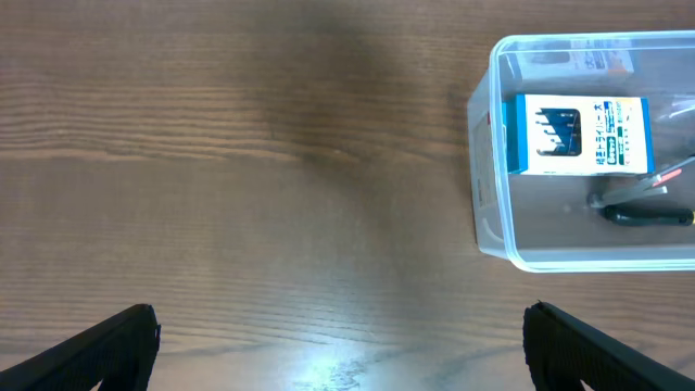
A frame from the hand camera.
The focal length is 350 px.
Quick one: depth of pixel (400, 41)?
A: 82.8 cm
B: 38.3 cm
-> B
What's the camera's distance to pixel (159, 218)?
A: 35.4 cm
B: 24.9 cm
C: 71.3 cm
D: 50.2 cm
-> A
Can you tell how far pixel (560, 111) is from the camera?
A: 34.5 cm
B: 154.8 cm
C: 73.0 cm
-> A
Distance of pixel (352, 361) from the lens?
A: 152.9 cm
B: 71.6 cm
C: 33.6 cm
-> C
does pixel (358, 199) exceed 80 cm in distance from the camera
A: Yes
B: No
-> B
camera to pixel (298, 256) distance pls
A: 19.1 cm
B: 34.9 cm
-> B
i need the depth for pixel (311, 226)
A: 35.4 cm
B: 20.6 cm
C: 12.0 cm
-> A
